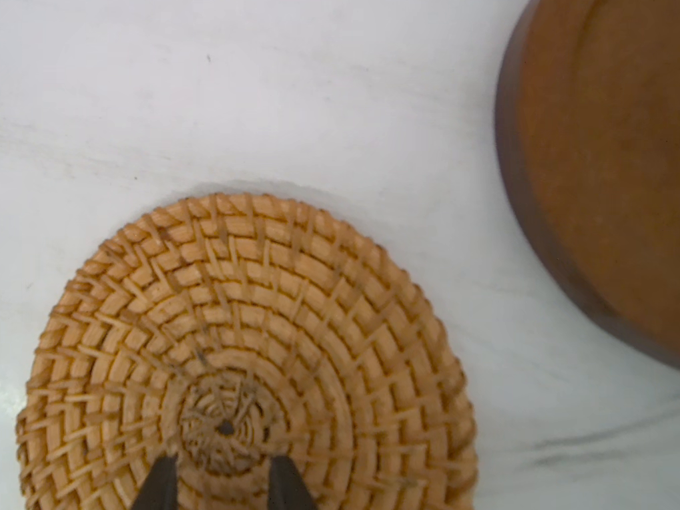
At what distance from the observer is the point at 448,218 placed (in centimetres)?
11.8

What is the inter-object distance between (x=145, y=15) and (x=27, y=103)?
0.132 ft

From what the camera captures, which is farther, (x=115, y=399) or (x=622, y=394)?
(x=622, y=394)

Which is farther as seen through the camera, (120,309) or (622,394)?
(622,394)

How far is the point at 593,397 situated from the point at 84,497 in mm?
116

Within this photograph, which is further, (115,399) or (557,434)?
(557,434)

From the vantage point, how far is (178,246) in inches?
4.00

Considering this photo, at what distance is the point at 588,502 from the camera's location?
116mm

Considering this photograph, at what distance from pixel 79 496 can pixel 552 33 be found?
0.147m

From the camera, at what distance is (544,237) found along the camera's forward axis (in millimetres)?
115

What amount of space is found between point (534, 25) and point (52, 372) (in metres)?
0.137

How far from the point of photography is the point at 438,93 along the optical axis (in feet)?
0.394

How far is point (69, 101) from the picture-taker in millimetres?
107

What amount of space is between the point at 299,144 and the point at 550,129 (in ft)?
0.181

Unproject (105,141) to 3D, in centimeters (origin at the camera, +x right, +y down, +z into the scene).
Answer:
(-6.2, -2.8, 10.8)

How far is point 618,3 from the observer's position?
0.119m

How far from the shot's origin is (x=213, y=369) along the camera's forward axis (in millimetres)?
100

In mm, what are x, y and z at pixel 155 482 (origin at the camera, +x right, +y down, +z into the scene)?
(-35, 40, 80)

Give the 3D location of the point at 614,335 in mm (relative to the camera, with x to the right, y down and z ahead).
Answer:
(58, 16, 120)

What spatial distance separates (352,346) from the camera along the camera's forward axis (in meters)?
0.103

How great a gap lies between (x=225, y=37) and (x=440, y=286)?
80 mm
